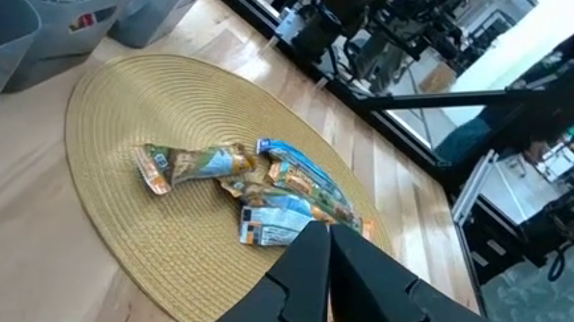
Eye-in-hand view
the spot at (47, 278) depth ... 8.9 inches
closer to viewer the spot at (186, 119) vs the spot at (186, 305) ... The spot at (186, 305)
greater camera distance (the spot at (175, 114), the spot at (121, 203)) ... The spot at (175, 114)
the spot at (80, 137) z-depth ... 12.3 inches
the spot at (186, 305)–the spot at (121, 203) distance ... 3.3 inches
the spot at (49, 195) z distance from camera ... 10.3 inches
